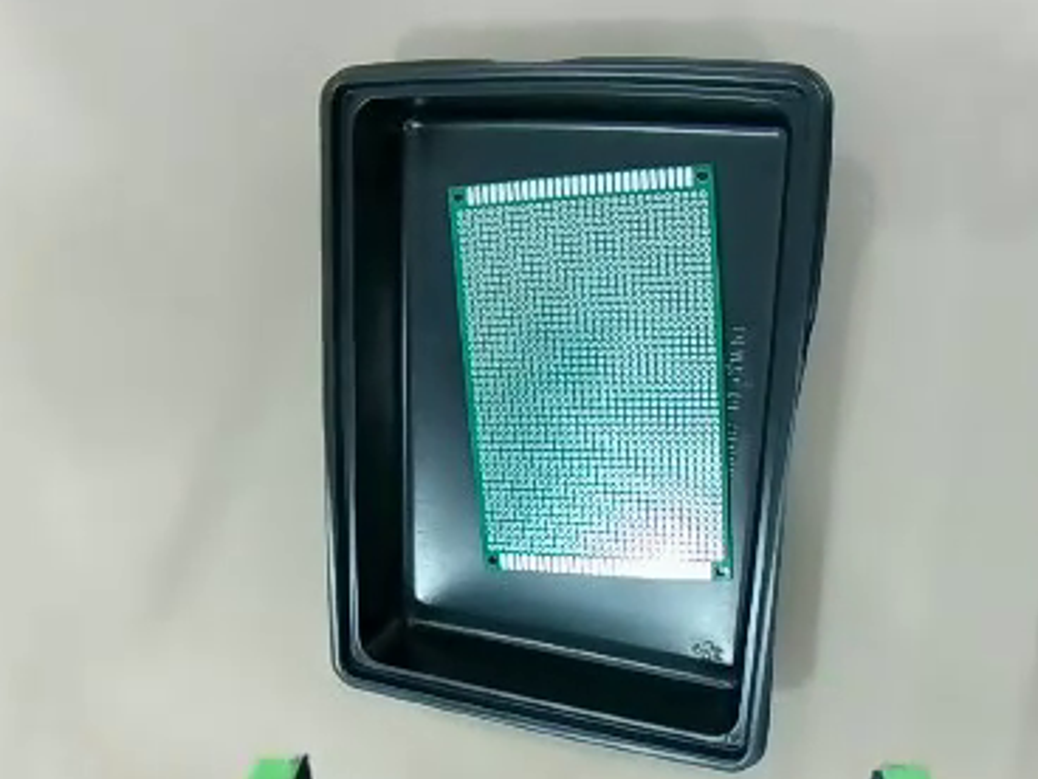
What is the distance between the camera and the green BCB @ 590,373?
293 mm
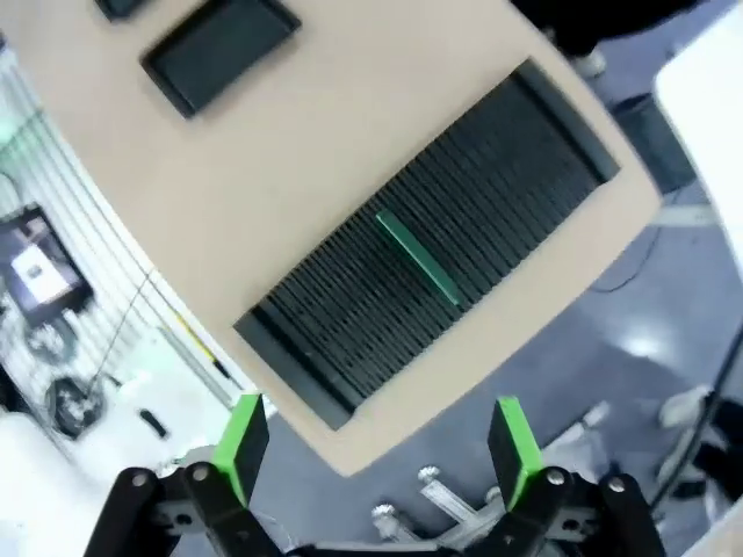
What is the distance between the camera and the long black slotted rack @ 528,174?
465 mm
